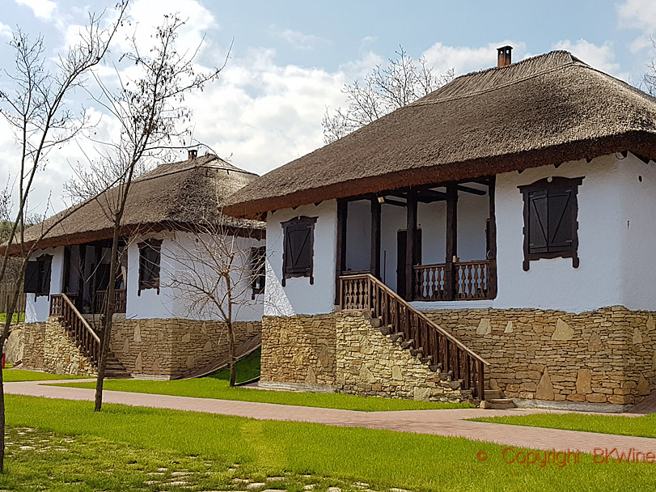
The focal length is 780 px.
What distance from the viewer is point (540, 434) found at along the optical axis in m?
8.61

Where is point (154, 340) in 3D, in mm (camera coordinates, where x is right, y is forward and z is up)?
(-4628, 20969, -2523)

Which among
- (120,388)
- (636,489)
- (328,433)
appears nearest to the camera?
(636,489)

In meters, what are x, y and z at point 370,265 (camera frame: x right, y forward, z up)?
(0.97, 17.88, -0.44)

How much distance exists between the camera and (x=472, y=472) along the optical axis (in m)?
5.95

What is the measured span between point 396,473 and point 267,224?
12.6m

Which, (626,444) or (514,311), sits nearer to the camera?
(626,444)

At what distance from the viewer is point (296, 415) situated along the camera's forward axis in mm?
10815

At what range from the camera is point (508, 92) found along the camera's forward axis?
15.4 meters

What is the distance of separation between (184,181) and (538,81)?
10.7 meters

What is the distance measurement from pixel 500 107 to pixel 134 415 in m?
8.63

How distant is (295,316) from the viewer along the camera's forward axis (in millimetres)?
17199

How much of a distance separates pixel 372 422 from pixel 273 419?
1270mm

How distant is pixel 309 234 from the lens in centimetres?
1723

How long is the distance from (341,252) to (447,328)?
3228 millimetres

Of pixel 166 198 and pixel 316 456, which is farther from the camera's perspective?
pixel 166 198

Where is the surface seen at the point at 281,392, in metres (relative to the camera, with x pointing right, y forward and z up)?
(-0.93, 15.55, -2.93)

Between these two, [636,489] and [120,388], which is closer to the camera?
[636,489]

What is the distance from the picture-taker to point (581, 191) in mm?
12500

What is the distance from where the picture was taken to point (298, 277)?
17321mm

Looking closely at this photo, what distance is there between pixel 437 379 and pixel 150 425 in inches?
220

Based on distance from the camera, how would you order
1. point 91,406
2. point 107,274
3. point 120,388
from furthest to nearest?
point 107,274 → point 120,388 → point 91,406

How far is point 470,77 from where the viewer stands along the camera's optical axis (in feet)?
59.6
